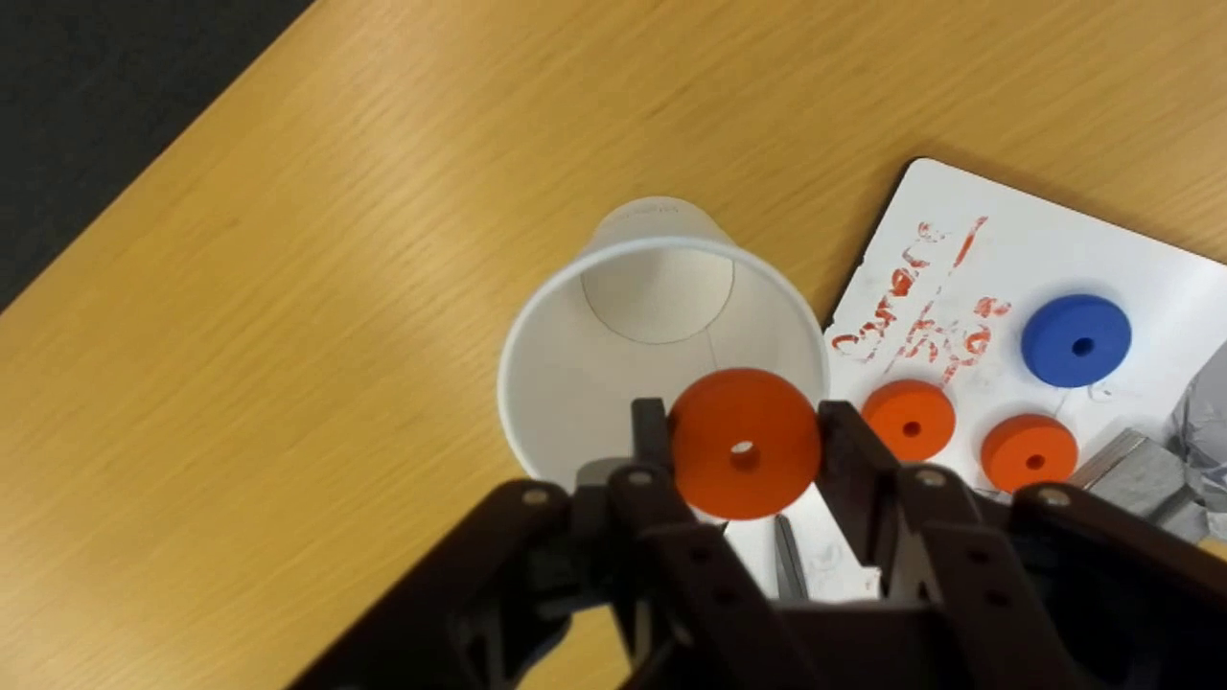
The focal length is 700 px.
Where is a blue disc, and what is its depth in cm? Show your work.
Pixel: (1064, 336)
Edges: (1076, 294), (1076, 387)
Size in pixels = 387 − 294 = 93 px
True size ≈ 3.7 cm
Distance from the camera = focal length × true size / size in pixels = 700 × 3.7 / 93 = 27.8 cm
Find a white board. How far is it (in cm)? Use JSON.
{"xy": [1016, 230], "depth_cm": 26.4}
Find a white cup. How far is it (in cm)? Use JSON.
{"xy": [575, 383], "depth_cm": 23.7}
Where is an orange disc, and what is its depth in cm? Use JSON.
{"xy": [743, 407], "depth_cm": 16.1}
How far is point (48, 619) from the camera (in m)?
0.395
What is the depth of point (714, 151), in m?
0.266
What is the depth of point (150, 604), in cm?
38.5
